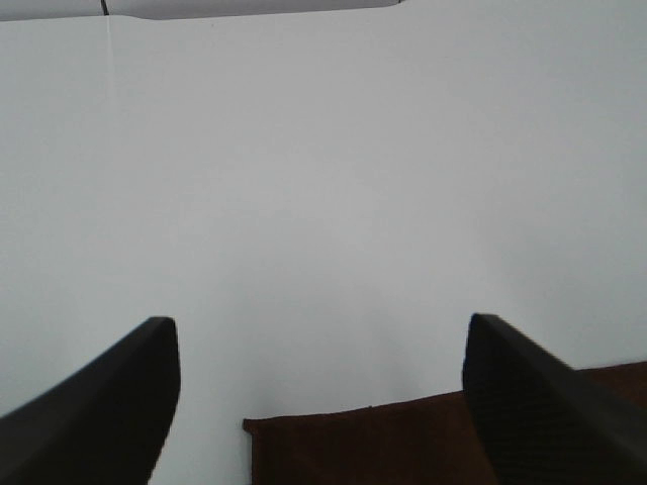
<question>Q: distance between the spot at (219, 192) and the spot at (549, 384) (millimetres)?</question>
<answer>About 366 mm apart.</answer>
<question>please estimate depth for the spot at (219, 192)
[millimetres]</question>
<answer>Approximately 426 mm.</answer>
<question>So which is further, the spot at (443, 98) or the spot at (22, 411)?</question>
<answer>The spot at (443, 98) is the farther one.</answer>
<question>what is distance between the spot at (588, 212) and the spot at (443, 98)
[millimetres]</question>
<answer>About 198 mm, straight-line.</answer>
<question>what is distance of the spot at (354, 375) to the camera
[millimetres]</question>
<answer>It's roughly 315 mm from the lens.</answer>
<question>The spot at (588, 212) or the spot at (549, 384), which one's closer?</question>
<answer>That's the spot at (549, 384).</answer>
